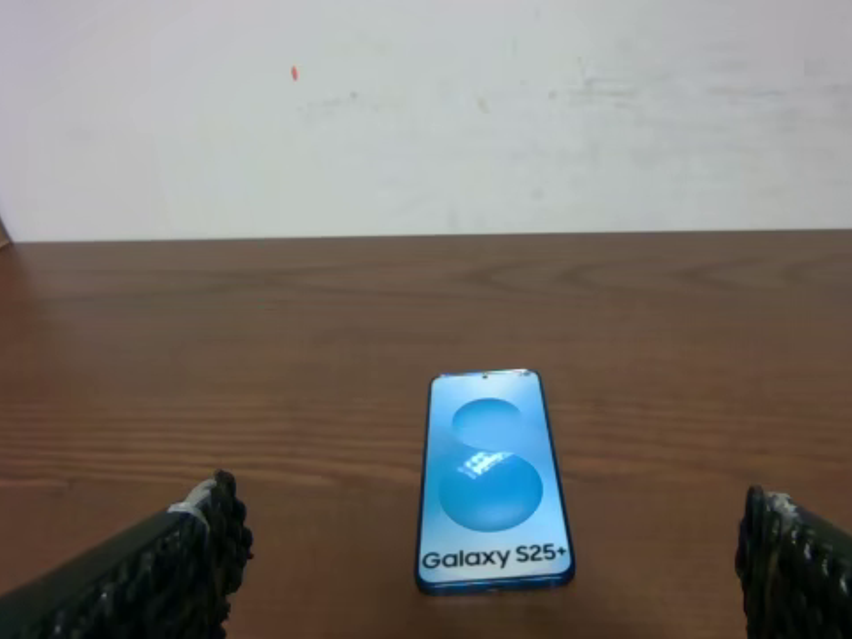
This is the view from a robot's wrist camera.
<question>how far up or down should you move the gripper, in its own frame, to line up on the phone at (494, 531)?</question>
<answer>Go 146 mm down.</answer>
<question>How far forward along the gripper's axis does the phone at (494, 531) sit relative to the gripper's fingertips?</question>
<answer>Around 138 mm forward.</answer>
